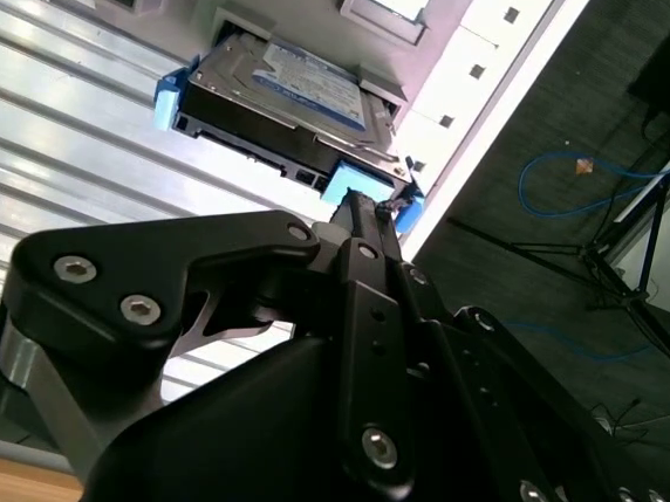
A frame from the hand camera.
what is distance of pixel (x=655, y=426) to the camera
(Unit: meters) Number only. 1.827
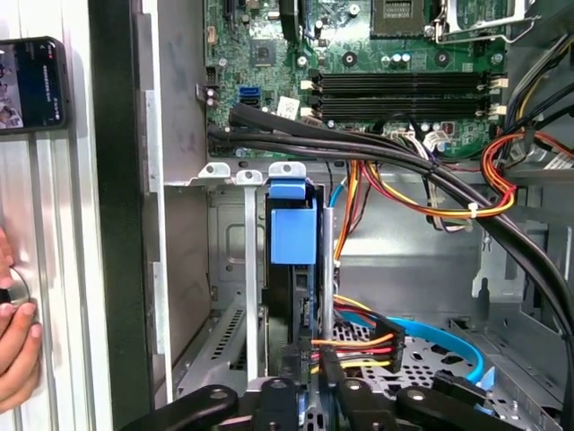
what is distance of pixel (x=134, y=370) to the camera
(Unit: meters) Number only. 0.161
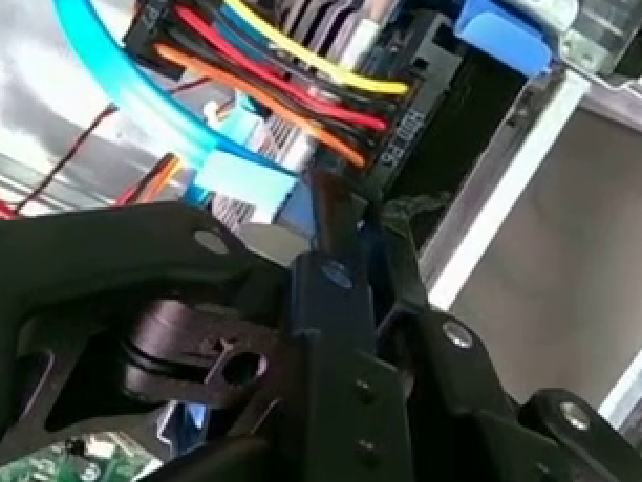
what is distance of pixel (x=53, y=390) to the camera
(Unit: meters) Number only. 0.098
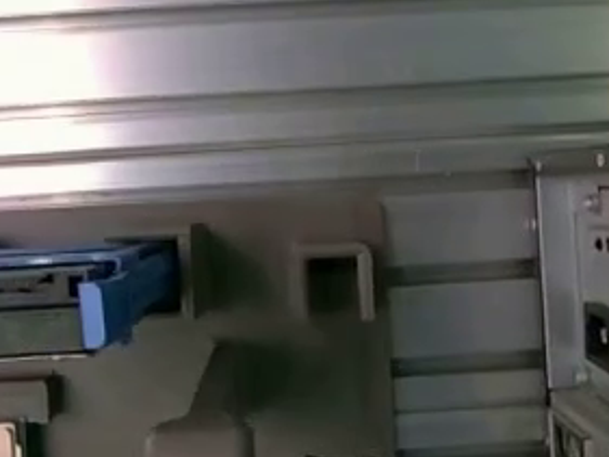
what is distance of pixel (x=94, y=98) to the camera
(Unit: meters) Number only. 0.371
